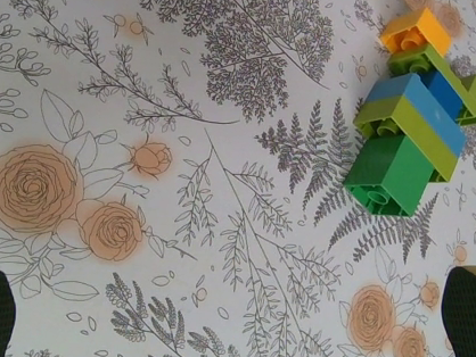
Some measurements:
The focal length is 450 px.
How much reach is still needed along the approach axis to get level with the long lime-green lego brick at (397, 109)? I'd say 17.6 cm.
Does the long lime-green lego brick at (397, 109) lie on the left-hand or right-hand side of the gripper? I'd say right.
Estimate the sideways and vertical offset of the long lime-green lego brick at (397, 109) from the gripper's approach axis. Shift 10.6 cm to the right and 3.5 cm down.
